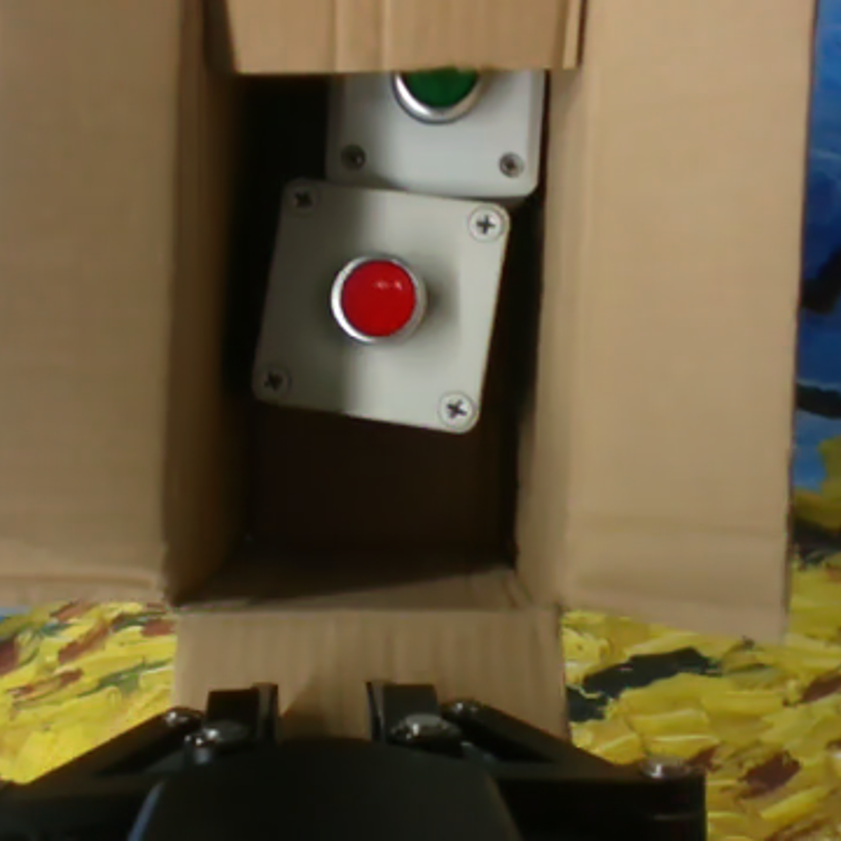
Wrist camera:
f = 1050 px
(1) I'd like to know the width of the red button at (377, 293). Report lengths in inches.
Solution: Approx. 1.0 in.
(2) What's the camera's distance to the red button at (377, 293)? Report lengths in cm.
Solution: Approx. 32.2 cm.
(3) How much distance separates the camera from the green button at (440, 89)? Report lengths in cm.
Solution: Approx. 32.9 cm.
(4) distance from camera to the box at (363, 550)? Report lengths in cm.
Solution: Approx. 39.7 cm.
